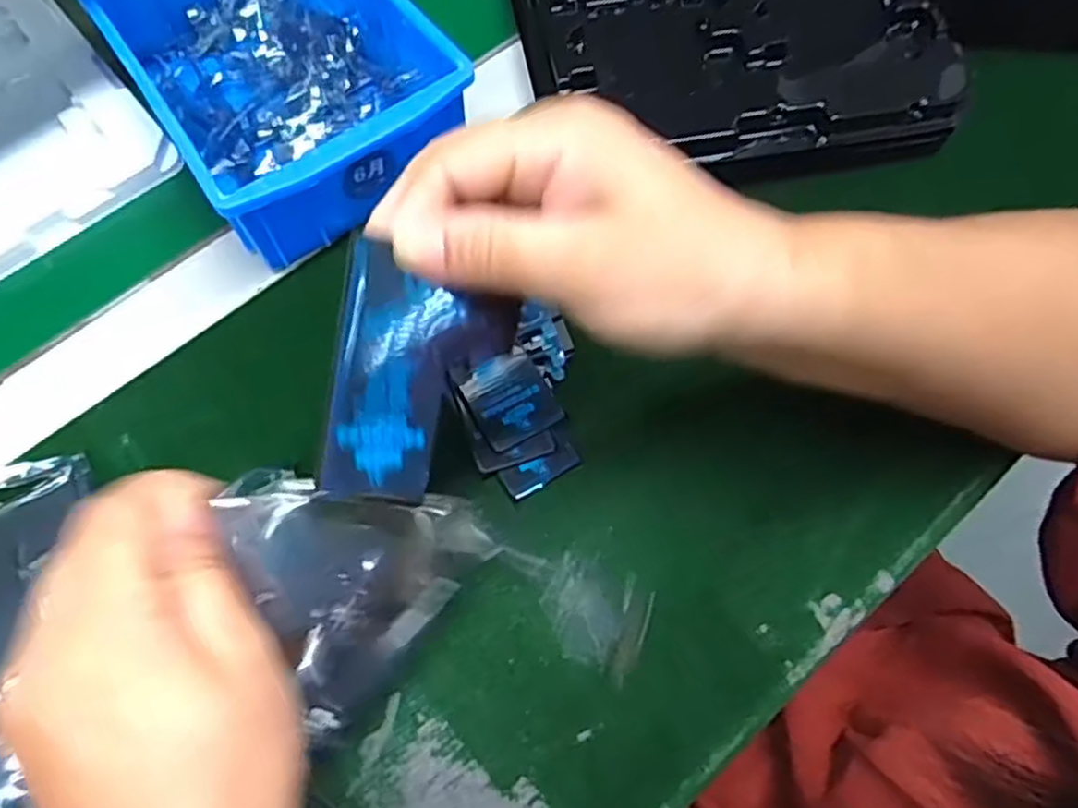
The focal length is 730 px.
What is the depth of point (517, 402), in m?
0.324
